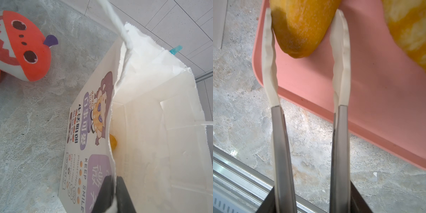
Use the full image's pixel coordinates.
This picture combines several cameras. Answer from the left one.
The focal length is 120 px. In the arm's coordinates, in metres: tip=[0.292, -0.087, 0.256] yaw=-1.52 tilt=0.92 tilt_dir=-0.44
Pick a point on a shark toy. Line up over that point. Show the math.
Shark toy: pixel (3, 46)
Going straight down, the gripper lands at: (93, 174)
Offset right in the picture: about -0.132 m
Offset up in the picture: about 0.191 m
Picture right, in the arm's axes = (cos(yaw), sin(yaw)) = (cos(-1.52), sin(-1.52)) = (0.051, -0.999)
Picture up, in the arm's axes = (-sin(yaw), cos(yaw)) = (0.999, 0.051)
Move = offset right * picture right + offset up * picture up = -0.132 * (0.051, -0.999) + 0.191 * (0.999, 0.051) = (0.184, 0.142) m
Target = tip + move = (0.292, -0.087) + (0.184, 0.142) = (0.476, 0.055) m
Distance to move = sqrt(0.184^2 + 0.142^2) = 0.232 m
Lined up to begin with (within 0.02 m)? 0.232 >= 0.02, so no
